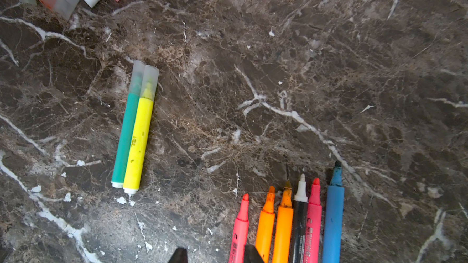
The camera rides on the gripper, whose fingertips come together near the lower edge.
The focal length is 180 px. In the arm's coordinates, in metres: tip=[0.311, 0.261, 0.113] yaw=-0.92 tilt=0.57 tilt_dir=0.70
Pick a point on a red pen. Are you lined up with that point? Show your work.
Red pen: pixel (239, 236)
Where the gripper would land: (218, 215)
Gap right in the picture ≈ 0.022 m
Gap up in the picture ≈ -0.018 m
Picture right, in the arm's axes = (cos(yaw), sin(yaw)) = (cos(-0.92), sin(-0.92)) = (0.606, -0.796)
Picture up, in the arm's axes = (-sin(yaw), cos(yaw)) = (0.796, 0.606)
Move = gap right × picture right + gap up × picture up = 0.022 × (0.606, -0.796) + (-0.018) × (0.796, 0.606) = (-0.001, -0.028) m
New position = tip + move = (0.311, 0.261) + (-0.001, -0.028) = (0.310, 0.233) m
Distance to move = √((-0.001)² + (-0.028)²) = 0.028 m
Lined up (within 0.02 m)? 0.028 ≥ 0.02, so no
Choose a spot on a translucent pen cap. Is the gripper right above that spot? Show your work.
Translucent pen cap: pixel (151, 72)
Where the gripper would land: (218, 215)
Gap right in the picture ≈ -0.076 m
Gap up in the picture ≈ 0.148 m
Picture right, in the arm's axes = (cos(yaw), sin(yaw)) = (cos(-0.92), sin(-0.92)) = (0.606, -0.796)
Picture up, in the arm's axes = (-sin(yaw), cos(yaw)) = (0.796, 0.606)
Move = gap right × picture right + gap up × picture up = -0.076 × (0.606, -0.796) + 0.148 × (0.796, 0.606) = (0.072, 0.150) m
New position = tip + move = (0.311, 0.261) + (0.072, 0.150) = (0.383, 0.411) m
Distance to move = √(0.072² + 0.150²) = 0.166 m
Lined up (within 0.02 m)? 0.166 ≥ 0.02, so no
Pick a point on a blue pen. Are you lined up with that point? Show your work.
Blue pen: pixel (335, 190)
Where the gripper would land: (218, 215)
Gap right in the picture ≈ 0.122 m
Gap up in the picture ≈ 0.028 m
Picture right, in the arm's axes = (cos(yaw), sin(yaw)) = (cos(-0.92), sin(-0.92)) = (0.606, -0.796)
Picture up, in the arm's axes = (-sin(yaw), cos(yaw)) = (0.796, 0.606)
Move = gap right × picture right + gap up × picture up = 0.122 × (0.606, -0.796) + 0.028 × (0.796, 0.606) = (0.096, -0.080) m
New position = tip + move = (0.311, 0.261) + (0.096, -0.080) = (0.407, 0.181) m
Distance to move = √(0.096² + (-0.080)²) = 0.125 m
Lined up (within 0.02 m)? 0.125 ≥ 0.02, so no
